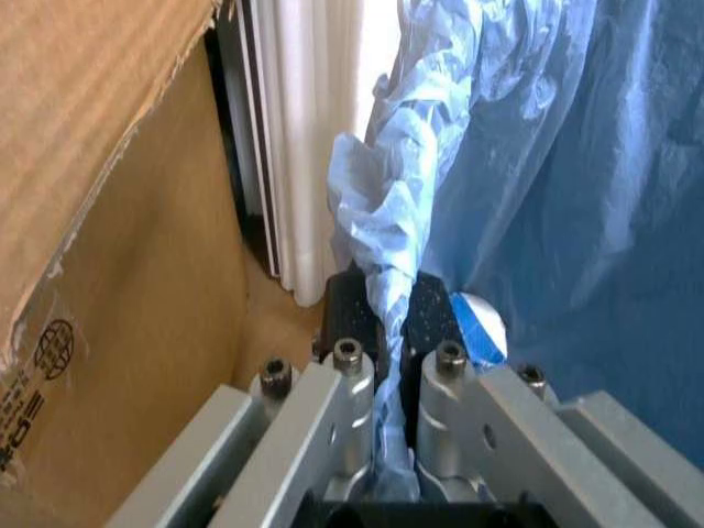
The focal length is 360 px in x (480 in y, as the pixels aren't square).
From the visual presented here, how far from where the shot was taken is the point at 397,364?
0.345 ft

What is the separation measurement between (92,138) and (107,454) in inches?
7.61

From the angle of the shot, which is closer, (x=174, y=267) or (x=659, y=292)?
(x=659, y=292)

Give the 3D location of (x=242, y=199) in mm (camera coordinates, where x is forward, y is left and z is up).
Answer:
(651, 193, 90)

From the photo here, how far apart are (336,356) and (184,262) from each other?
305mm

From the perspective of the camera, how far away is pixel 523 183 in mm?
200

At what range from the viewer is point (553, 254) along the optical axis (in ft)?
0.73

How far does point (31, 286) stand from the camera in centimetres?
12.3

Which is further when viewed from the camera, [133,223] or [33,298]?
[133,223]

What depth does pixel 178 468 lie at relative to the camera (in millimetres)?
67

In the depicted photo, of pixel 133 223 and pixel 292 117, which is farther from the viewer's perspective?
pixel 292 117

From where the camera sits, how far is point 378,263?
0.357 ft

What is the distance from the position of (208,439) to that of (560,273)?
0.735 feet

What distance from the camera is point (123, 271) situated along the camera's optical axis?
0.26 m

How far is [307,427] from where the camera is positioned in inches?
2.83

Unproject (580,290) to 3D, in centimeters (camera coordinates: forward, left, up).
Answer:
(22.1, -14.5, -1.2)

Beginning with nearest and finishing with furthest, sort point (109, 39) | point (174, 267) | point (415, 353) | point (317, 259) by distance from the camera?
point (415, 353)
point (109, 39)
point (174, 267)
point (317, 259)

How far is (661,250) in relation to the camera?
0.19 m

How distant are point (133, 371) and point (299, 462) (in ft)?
0.88

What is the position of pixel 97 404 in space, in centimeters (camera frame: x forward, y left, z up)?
(24.0, 17.1, -7.1)

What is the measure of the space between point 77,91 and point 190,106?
224 millimetres

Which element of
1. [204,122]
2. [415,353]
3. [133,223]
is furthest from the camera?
[204,122]

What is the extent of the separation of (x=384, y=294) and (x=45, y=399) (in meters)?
0.21
